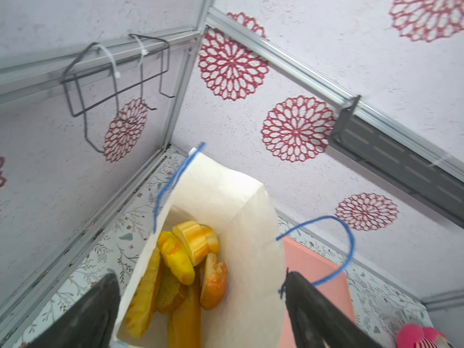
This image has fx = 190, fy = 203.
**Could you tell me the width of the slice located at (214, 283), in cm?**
About 4.1 cm across.

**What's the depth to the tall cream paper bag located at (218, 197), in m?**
0.396 m, roughly.

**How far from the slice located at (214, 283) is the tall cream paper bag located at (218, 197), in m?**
0.144 m

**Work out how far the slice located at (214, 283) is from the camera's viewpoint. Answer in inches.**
Approximately 13.1 in.

